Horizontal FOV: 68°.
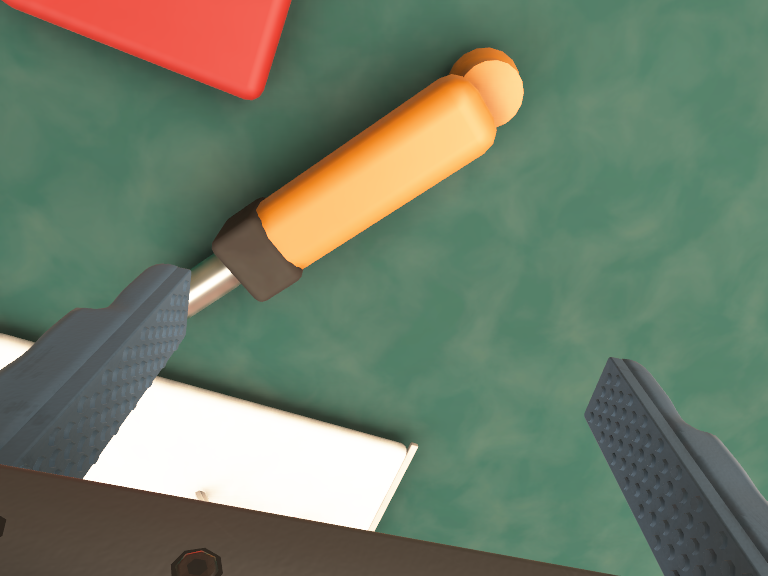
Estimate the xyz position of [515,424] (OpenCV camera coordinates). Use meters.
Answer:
(0.105, 0.109, 0.454)

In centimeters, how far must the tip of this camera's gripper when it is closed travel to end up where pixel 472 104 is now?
18.3

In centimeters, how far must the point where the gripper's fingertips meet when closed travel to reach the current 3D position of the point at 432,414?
30.5

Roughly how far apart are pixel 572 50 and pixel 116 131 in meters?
0.278

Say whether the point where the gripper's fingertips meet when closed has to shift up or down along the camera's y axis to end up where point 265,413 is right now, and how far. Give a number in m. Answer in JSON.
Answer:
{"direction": "down", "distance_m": 0.075}

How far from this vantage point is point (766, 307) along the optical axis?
1.405ft

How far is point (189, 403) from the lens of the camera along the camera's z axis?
396 mm

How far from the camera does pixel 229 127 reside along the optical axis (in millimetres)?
344

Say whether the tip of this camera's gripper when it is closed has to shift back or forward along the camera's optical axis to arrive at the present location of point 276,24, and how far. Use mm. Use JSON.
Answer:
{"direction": "forward", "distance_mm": 150}

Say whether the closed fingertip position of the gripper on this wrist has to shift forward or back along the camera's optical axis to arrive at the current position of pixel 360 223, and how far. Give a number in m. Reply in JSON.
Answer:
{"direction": "forward", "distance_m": 0.169}

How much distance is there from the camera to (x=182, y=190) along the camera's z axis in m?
0.357

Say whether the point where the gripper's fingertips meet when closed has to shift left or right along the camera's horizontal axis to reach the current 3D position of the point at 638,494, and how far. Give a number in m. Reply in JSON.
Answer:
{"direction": "right", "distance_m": 0.052}

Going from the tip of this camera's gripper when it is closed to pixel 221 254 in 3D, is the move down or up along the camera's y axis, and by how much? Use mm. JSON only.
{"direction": "up", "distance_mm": 35}

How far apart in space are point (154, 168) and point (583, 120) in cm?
27.0

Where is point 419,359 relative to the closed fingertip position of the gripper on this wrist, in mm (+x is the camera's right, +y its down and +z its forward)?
(23, 38, 270)

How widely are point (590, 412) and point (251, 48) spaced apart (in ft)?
0.832

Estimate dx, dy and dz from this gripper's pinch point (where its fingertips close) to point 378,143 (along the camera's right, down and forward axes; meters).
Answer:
(-0.006, -0.092, 0.149)

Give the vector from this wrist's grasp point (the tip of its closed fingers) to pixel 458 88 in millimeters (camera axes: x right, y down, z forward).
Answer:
(35, -117, 139)

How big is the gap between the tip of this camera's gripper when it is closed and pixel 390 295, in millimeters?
247

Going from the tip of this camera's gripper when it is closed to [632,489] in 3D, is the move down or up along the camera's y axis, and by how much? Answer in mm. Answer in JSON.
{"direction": "down", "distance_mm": 30}
